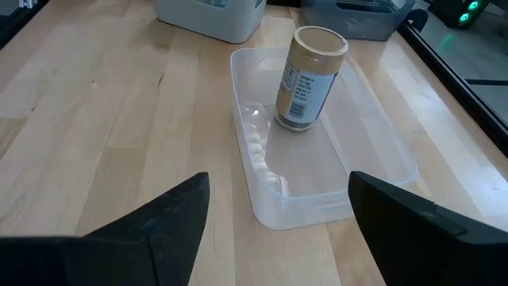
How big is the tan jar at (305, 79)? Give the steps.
Actual size ≈ 12.0 cm
Opposite edges: (287, 127), (325, 29)
Apparent size = √((325 − 287)² + (127 − 29)²) = 105 px
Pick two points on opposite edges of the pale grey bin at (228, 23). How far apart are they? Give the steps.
Actual size ≈ 17.3 cm
Opposite edges: (164, 21), (259, 21)
Apparent size = 259 − 164 = 95 px
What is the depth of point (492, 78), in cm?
231.9
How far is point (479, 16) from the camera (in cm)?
326.0
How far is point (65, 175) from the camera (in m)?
0.260
